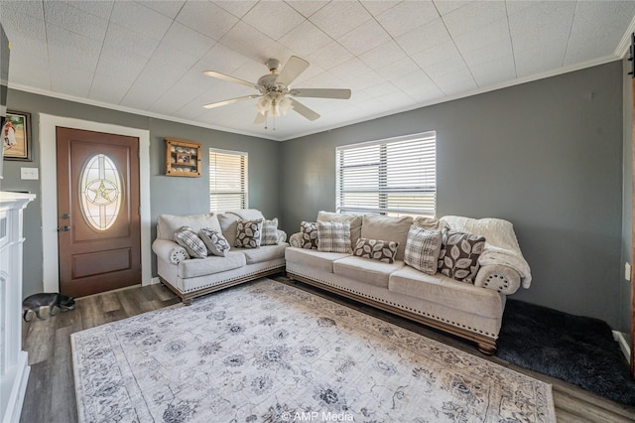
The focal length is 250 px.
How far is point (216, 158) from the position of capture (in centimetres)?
459

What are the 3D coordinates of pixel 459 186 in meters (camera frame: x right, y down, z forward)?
(1.81, -0.32, 3.22)

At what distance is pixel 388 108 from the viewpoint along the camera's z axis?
365 centimetres

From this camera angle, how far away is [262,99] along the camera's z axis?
2.37 metres

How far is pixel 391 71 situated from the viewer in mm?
2549

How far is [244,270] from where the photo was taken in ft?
11.8

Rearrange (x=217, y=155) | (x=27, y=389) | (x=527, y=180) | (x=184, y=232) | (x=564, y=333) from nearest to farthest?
(x=27, y=389) < (x=564, y=333) < (x=527, y=180) < (x=184, y=232) < (x=217, y=155)

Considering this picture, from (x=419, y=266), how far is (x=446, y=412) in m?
1.34

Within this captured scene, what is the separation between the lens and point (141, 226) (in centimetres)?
372

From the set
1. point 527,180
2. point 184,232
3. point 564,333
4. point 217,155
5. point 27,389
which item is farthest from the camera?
point 217,155

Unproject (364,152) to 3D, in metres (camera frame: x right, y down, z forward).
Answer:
(0.79, -0.99, 4.28)

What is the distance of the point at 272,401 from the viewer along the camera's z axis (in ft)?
5.27

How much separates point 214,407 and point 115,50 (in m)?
2.83

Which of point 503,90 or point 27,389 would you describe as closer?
point 27,389

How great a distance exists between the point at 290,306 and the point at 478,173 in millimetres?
2760

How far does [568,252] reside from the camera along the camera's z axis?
2547 millimetres

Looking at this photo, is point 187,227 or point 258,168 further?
point 258,168

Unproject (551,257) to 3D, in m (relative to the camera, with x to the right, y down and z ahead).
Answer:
(2.42, 0.48, 2.63)

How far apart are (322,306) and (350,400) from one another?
1362 millimetres

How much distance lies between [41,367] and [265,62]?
9.97 feet

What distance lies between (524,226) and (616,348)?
1.19 meters

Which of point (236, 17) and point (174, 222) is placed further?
point (174, 222)

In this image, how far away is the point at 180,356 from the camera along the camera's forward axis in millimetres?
2045
